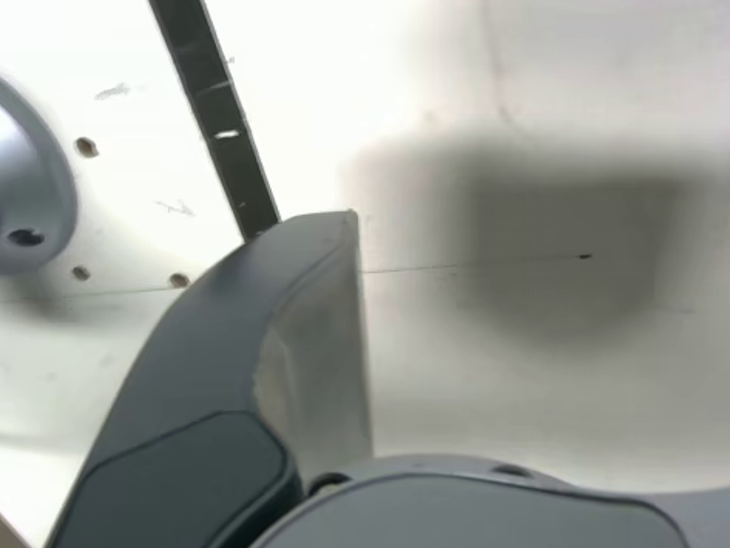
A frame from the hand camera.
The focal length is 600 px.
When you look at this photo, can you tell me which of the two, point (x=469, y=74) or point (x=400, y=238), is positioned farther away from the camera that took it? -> point (x=400, y=238)
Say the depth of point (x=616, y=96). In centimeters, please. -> 19.7 cm
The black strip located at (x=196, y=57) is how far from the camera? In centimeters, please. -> 21.3 cm
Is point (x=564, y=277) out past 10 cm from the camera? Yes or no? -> yes
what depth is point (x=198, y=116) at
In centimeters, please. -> 22.7 cm
